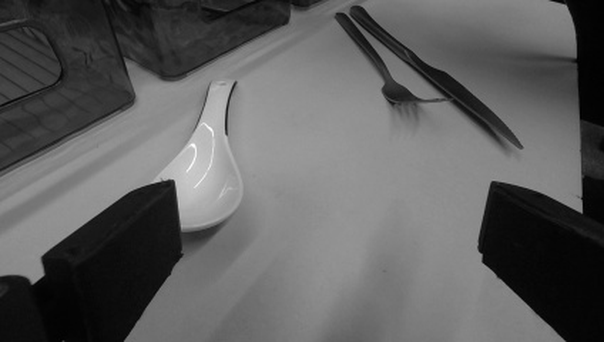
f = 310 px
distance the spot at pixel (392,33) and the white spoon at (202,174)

252 mm

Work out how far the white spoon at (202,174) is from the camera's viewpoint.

153 mm

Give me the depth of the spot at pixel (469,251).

153 mm

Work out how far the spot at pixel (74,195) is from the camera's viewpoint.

149 mm

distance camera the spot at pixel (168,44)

199 mm

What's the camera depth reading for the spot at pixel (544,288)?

68 mm

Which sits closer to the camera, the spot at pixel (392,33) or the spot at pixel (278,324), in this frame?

the spot at pixel (278,324)

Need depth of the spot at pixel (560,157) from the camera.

209 mm

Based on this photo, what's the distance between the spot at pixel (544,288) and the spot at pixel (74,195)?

184 mm

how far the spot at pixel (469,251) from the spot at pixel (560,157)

119 mm

